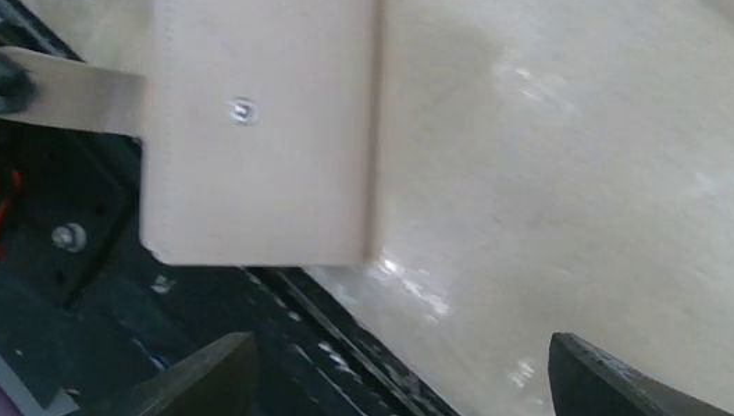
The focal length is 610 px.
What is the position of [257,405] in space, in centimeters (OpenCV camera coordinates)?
(-4.4, 8.1, 24.5)

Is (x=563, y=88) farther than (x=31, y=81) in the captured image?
Yes

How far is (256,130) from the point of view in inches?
8.23

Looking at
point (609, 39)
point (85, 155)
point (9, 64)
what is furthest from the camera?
point (85, 155)

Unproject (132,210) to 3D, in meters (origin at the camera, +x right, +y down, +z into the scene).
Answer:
(-0.103, 0.002, 0.274)

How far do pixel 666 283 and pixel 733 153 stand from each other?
0.146 feet

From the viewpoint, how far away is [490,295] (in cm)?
20.9

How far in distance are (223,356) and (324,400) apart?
0.120 m

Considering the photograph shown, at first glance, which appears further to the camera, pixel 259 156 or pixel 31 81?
pixel 259 156

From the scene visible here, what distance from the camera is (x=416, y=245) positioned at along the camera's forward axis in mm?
222

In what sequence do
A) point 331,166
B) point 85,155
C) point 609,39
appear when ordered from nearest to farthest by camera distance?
point 609,39
point 331,166
point 85,155

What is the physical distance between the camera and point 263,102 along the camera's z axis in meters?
0.210

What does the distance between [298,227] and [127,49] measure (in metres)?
0.137

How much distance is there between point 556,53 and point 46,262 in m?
0.244

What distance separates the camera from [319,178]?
0.714 feet

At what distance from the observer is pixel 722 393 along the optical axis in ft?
0.578

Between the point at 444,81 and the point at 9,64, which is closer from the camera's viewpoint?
the point at 9,64

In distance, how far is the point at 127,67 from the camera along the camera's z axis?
0.286 m

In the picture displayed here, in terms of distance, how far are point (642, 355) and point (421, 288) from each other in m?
0.079

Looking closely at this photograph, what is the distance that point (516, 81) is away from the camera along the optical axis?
0.209m

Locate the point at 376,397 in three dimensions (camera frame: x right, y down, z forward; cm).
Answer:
(0.4, 7.1, 22.4)

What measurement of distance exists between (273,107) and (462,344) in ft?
0.348

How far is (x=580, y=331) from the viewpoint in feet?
0.642
